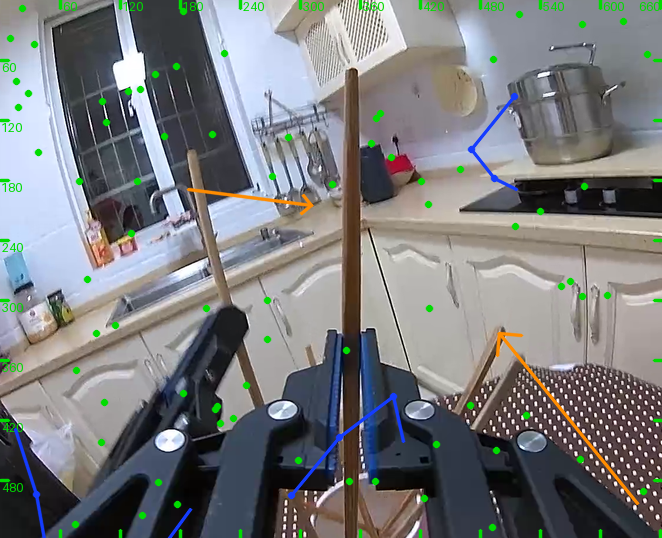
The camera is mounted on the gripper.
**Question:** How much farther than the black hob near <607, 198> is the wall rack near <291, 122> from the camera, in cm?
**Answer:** 112.1

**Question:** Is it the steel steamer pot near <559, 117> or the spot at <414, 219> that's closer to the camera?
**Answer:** steel steamer pot near <559, 117>

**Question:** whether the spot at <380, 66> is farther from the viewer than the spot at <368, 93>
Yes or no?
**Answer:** no

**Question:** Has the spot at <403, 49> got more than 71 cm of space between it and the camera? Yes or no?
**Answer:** yes

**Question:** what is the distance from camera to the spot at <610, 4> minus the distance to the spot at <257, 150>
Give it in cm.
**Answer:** -109.2

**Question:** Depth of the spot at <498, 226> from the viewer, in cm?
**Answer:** 76.6

